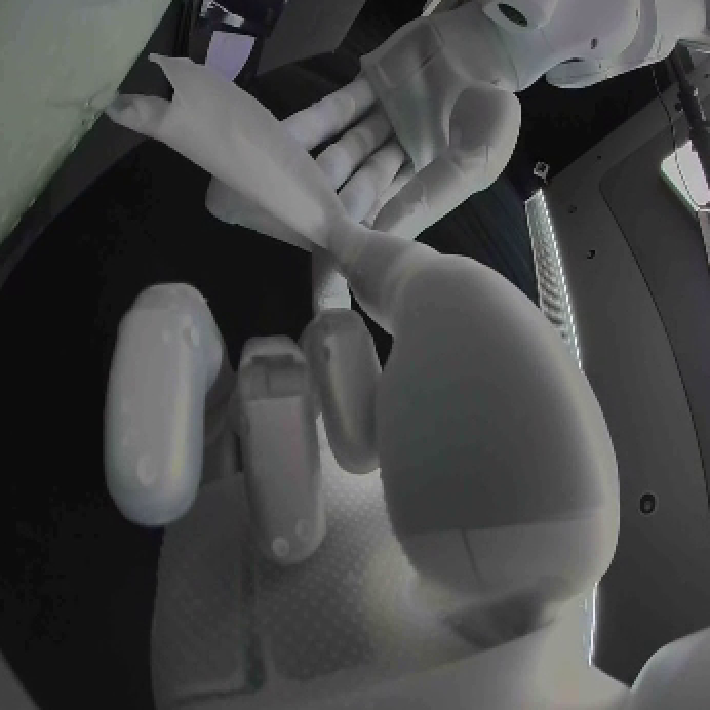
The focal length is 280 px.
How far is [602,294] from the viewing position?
1.26 meters

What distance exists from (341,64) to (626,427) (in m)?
1.95

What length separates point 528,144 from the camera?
1.89m

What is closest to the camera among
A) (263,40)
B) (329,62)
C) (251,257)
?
(263,40)

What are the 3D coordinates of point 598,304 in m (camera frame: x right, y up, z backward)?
(1.505, 0.209, -1.279)

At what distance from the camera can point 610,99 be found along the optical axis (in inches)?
47.52

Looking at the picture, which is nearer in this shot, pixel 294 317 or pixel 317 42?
pixel 317 42

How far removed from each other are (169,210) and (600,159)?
2.78m

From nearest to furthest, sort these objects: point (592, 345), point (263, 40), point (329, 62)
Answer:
point (263, 40) → point (329, 62) → point (592, 345)

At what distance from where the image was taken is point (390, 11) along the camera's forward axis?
1.40m

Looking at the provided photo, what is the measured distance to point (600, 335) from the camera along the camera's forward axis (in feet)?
4.01

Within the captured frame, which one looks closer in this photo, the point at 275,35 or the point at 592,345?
the point at 275,35

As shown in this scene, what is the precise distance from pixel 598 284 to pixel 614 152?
102.9cm

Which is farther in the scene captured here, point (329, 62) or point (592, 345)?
point (592, 345)

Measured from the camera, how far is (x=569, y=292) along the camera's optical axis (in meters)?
1.53

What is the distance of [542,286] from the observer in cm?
175.7

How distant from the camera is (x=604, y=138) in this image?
1.42 m

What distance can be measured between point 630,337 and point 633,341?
1.06 inches

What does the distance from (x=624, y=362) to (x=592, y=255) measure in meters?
0.73

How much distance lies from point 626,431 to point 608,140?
77.56 inches

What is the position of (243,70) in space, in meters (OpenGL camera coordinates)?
(-0.148, 0.270, -0.251)

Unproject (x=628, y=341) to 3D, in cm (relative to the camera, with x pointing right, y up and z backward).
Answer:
(147.4, 0.6, -102.9)

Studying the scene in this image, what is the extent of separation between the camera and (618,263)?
46.45 inches
